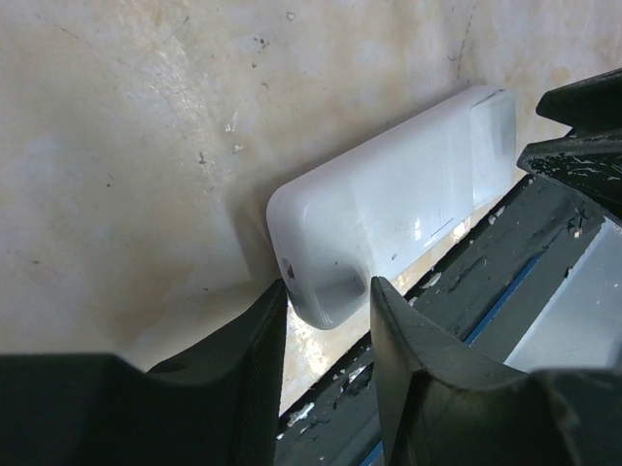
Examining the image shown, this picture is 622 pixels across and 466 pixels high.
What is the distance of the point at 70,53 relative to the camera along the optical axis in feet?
0.322

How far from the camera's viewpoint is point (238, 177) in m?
0.133

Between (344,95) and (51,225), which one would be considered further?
(344,95)

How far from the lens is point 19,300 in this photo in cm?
10.4

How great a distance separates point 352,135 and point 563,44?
0.179m

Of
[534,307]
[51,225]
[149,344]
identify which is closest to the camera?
[51,225]

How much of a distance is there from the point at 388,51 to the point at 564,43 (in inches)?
6.22

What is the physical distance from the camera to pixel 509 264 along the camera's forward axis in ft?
0.875

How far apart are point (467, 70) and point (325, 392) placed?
0.529 ft

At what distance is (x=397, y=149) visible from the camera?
0.480 feet

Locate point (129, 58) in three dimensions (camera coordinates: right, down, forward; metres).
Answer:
(-0.045, -0.043, 0.106)

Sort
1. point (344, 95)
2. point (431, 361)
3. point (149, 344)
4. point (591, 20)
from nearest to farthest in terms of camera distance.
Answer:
1. point (431, 361)
2. point (149, 344)
3. point (344, 95)
4. point (591, 20)

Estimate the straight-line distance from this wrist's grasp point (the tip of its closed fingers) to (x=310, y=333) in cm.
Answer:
3.2

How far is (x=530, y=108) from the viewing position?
0.238 meters

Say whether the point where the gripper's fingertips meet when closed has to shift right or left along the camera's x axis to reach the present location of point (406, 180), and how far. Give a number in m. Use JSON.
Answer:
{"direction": "right", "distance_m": 0.028}

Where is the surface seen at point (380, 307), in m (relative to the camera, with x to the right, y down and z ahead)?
(0.019, 0.021, 0.116)

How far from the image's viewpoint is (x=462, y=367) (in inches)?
2.82

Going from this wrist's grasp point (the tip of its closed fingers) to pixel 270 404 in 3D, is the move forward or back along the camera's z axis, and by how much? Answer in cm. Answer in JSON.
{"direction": "back", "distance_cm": 5.7}

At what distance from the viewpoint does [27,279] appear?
10.4 centimetres

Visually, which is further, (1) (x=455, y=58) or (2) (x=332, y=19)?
(1) (x=455, y=58)

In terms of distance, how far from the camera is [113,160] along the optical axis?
109 millimetres

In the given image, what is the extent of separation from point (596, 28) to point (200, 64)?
283 mm

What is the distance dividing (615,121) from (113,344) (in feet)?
0.707

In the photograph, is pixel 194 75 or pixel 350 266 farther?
pixel 350 266

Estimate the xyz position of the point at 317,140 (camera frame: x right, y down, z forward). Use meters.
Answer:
(0.002, -0.033, 0.148)

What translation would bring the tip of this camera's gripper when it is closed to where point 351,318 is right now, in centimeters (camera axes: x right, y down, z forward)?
(1.1, 1.9, 3.6)

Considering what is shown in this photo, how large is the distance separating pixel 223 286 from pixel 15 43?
0.271 ft
